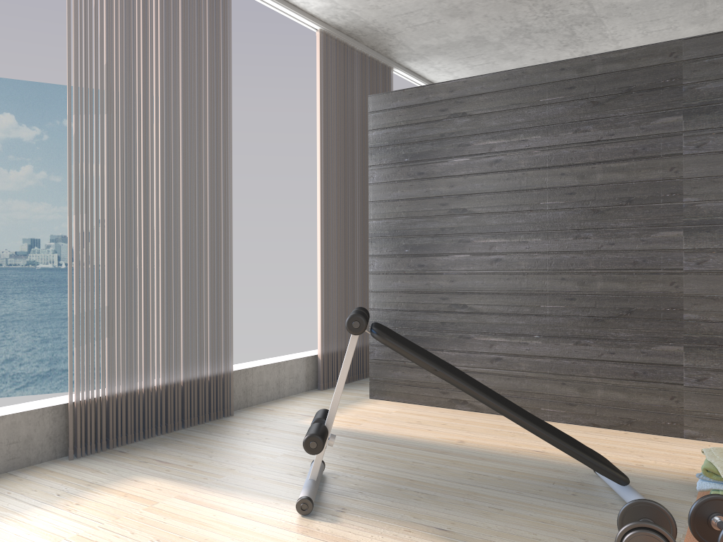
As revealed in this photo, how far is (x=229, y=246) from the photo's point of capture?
155 inches

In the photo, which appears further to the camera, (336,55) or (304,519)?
(336,55)

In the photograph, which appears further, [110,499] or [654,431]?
[654,431]

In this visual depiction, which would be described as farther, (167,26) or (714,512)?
(167,26)

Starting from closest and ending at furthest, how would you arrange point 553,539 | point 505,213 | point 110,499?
point 553,539 → point 110,499 → point 505,213

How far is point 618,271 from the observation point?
11.6ft

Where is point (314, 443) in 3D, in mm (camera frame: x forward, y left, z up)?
(2340, 175, -645)

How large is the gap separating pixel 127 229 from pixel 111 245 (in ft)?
0.40

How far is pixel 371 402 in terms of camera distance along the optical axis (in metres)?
4.29

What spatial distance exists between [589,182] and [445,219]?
0.93 meters

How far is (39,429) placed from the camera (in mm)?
2961

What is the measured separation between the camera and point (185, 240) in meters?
3.61

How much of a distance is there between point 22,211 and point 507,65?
95.1 feet

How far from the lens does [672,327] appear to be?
338 centimetres

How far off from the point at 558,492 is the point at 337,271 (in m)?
2.70

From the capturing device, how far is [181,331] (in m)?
3.64

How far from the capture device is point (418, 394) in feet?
13.8

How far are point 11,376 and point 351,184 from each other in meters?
29.3

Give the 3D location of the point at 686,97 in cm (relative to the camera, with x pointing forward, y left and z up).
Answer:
(334, -173, 92)

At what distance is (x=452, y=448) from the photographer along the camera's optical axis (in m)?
3.19

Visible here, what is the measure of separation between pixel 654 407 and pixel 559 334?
2.08 feet

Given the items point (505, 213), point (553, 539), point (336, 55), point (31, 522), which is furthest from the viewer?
point (336, 55)

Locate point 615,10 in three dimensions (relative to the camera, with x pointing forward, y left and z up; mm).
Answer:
(4488, -1819, 1870)
